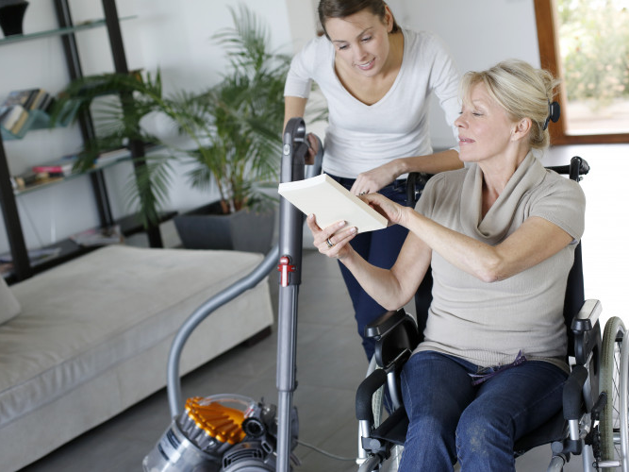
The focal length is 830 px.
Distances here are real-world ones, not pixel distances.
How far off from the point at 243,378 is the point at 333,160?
1135 mm

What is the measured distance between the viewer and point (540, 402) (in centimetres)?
160

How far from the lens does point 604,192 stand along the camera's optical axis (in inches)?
186

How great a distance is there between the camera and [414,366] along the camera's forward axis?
1779 mm

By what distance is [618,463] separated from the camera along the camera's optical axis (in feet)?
5.10

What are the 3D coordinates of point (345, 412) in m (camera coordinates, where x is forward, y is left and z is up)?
(2.71, -0.10, -0.58)

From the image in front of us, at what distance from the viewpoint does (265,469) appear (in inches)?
82.2

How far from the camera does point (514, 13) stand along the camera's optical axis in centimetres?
612

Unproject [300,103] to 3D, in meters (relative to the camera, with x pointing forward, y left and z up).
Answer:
(2.34, 0.04, 0.38)

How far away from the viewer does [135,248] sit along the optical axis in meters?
3.75

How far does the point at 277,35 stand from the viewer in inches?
176

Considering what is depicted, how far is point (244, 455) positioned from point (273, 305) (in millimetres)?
1783

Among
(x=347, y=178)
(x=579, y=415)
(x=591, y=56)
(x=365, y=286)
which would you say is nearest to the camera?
(x=579, y=415)

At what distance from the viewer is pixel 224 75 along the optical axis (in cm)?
467

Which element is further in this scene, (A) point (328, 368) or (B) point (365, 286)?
(A) point (328, 368)

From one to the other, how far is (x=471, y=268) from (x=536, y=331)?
10.0 inches

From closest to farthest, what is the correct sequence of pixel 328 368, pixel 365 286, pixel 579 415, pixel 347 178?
pixel 579 415, pixel 365 286, pixel 347 178, pixel 328 368

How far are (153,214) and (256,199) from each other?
0.54m

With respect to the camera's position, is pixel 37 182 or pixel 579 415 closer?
pixel 579 415

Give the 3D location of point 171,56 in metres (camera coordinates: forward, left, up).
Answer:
(4.90, 0.85, 1.06)

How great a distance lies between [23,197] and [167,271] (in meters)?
1.33

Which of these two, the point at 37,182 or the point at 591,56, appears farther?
the point at 591,56

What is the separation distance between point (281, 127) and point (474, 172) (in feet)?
7.60
